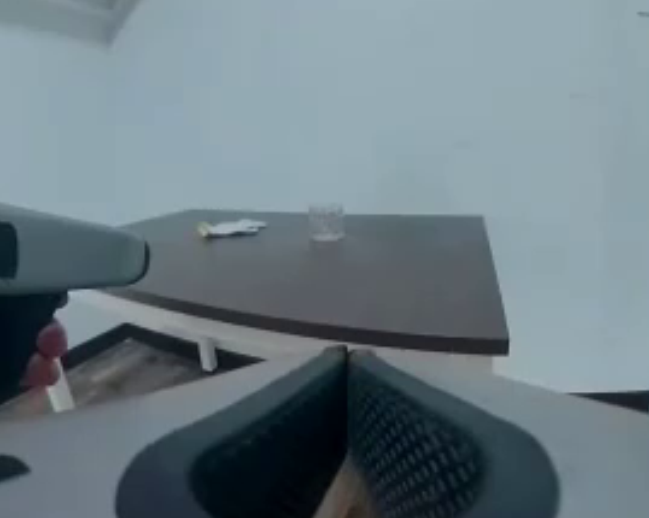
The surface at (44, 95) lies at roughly 5 ft from the camera.
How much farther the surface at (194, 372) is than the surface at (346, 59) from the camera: 2 ft.
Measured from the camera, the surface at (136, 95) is 5 ft away.
